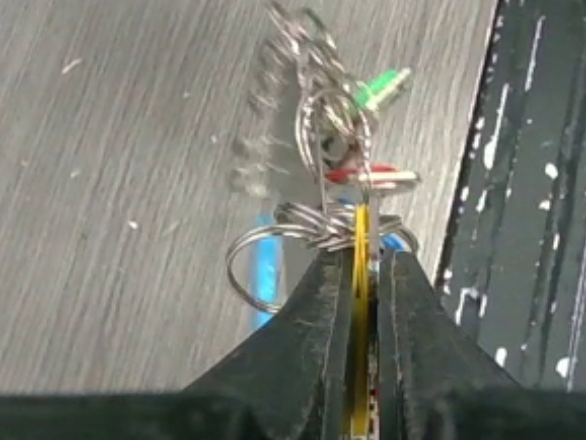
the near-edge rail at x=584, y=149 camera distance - 35.0 cm
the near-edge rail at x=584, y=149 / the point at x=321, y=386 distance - 30.0 cm
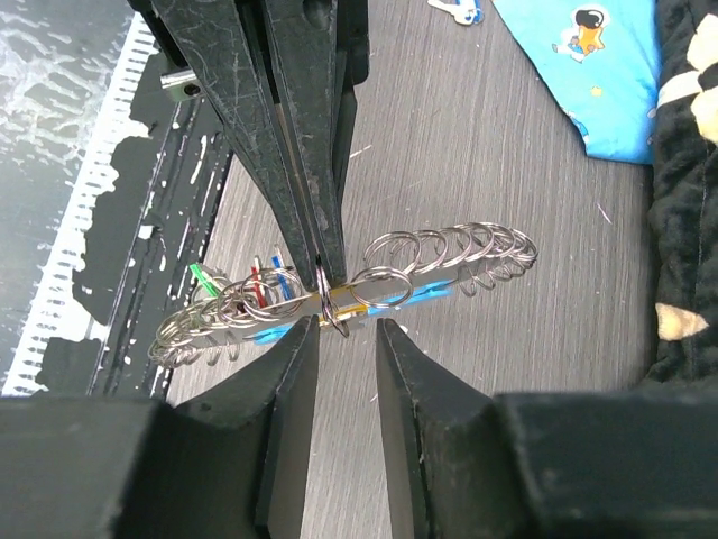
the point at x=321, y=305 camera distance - 15.3 cm
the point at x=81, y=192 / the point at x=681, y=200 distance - 53.7 cm
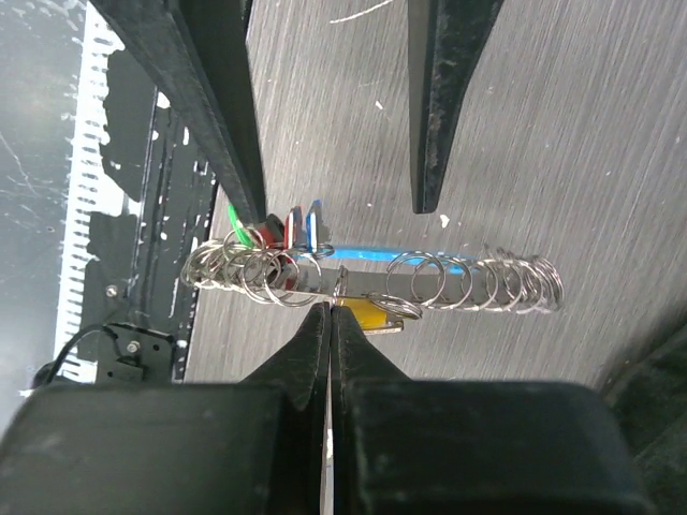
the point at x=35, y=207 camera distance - 37.4 cm
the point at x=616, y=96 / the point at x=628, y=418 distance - 24.6 cm
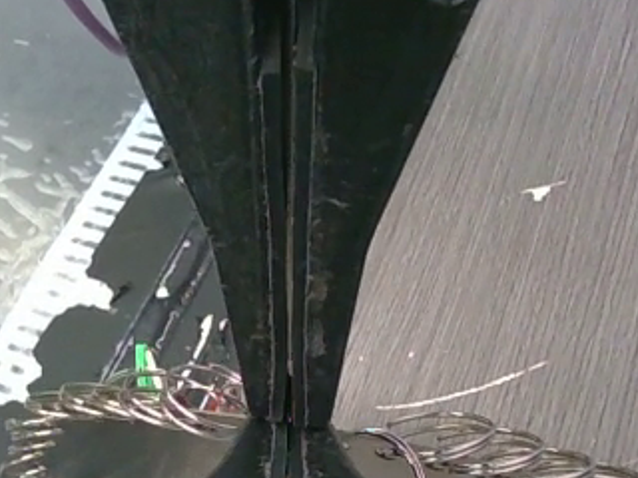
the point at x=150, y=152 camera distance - 44.7 cm
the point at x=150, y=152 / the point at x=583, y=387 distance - 26.2 cm
